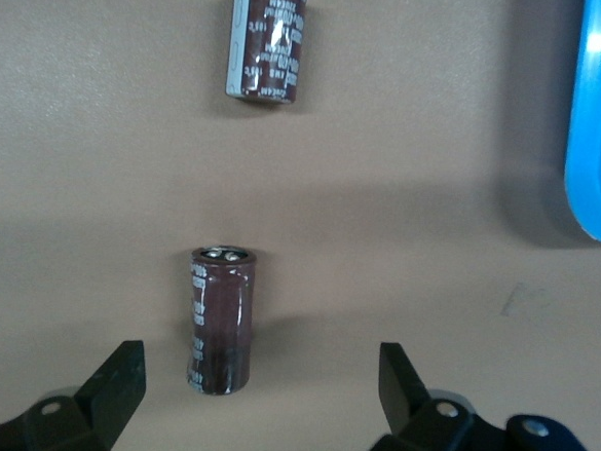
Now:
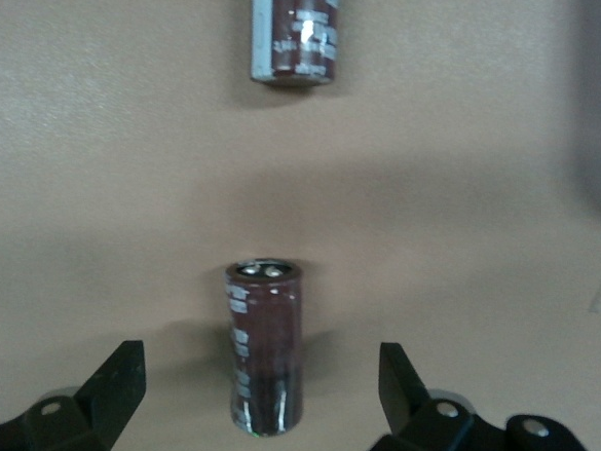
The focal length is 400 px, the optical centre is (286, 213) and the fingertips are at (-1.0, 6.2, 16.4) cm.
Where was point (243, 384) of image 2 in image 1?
[198, 349]
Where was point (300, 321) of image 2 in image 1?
[251, 300]
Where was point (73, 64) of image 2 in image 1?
[76, 66]
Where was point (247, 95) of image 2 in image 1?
[223, 105]
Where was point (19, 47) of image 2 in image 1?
[30, 47]
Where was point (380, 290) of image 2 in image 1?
[325, 283]
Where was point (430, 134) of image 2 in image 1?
[377, 152]
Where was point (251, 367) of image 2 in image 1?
[205, 334]
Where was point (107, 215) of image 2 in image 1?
[94, 197]
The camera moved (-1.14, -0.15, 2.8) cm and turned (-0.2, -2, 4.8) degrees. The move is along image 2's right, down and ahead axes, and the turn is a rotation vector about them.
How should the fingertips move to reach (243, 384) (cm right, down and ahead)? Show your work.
Same point in image 1: (198, 349)
Lens distortion: small
With the camera's turn undone = (198, 349) rotated by (0.2, 2, -4.8) degrees = (224, 353)
Disparity in y = 353 - 384 = -31 px
Pixels from centre = 353 - 213 = 140 px
Depth = (focal length * move down - pixels from centre * move ahead) / disparity = (400 * (-0.15) - 140 * 2.8) / (-31) = (-60 - 392) / (-31) = -452 / (-31) = 14.6 cm
Right of the camera = (x - centre x) * depth / focal length = (243 - 286) * 14.6 / 400 = -1.6 cm
Down from the camera = (y - centre y) * depth / focal length = (384 - 213) * 14.6 / 400 = 6.2 cm
From the fingertips = (right, down, depth) - fingertips = (-1.6, 6.2, 14.6) - (-1.0, 6.2, 16.4) = (-0.6, 0.0, -1.8) cm
Between the fingers? yes
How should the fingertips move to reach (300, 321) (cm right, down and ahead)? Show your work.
Same point in image 1: (251, 300)
Lens distortion: small
With the camera's turn undone = (251, 300) rotated by (0.2, 2, -4.8) degrees = (272, 300)
Disparity in x = 272 - 300 = -28 px
Pixels from centre = 272 - 286 = -14 px
Depth = (focal length * move right - pixels from centre * move ahead) / disparity = (400 * (-1.14) - (-14) * 2.8) / (-28) = (-456 - (-39.2)) / (-28) = -416.8 / (-28) = 14.9 cm
Right of the camera = (x - centre x) * depth / focal length = (300 - 286) * 14.9 / 400 = 0.5 cm
Down from the camera = (y - centre y) * depth / focal length = (321 - 213) * 14.9 / 400 = 4.0 cm
From the fingertips = (right, down, depth) - fingertips = (0.5, 4.0, 14.9) - (-1.0, 6.2, 16.4) = (1.5, -2.2, -1.5) cm
Between the fingers? no
